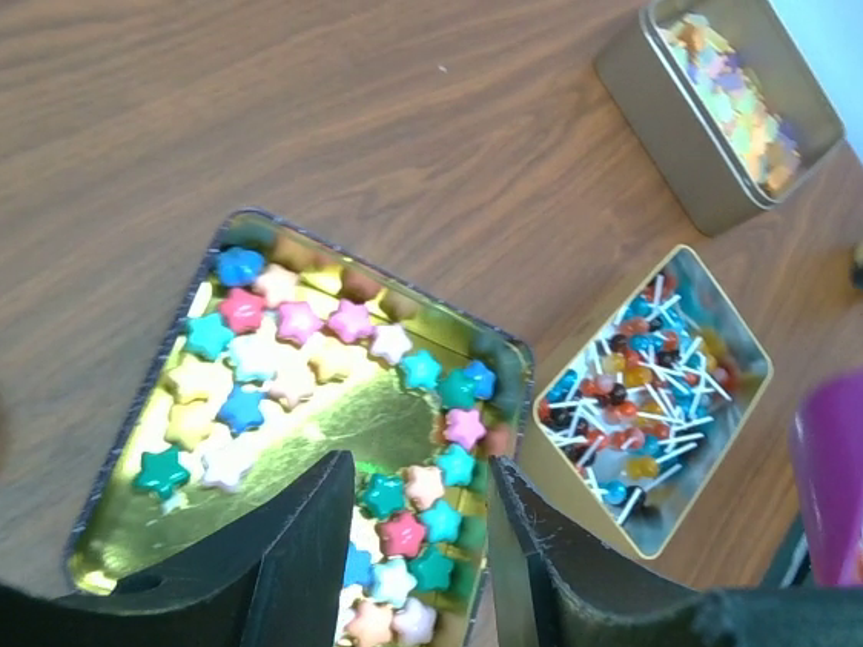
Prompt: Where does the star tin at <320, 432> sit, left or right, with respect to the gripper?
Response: left

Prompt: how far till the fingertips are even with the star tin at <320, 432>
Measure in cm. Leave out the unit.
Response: 10.1

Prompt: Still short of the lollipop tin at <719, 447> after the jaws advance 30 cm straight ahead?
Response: No

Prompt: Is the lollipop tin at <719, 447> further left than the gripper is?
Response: No

